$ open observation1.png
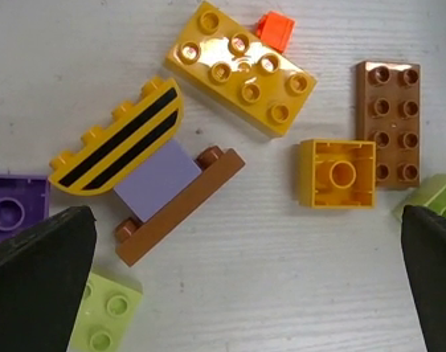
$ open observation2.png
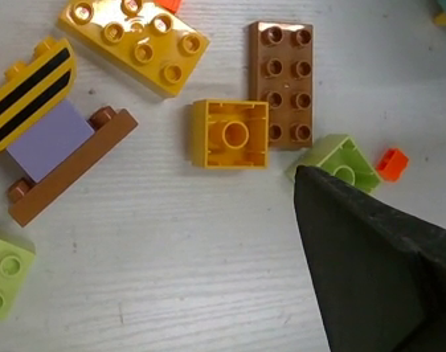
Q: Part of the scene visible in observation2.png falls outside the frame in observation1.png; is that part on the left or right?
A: right
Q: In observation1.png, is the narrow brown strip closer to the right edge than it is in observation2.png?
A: yes
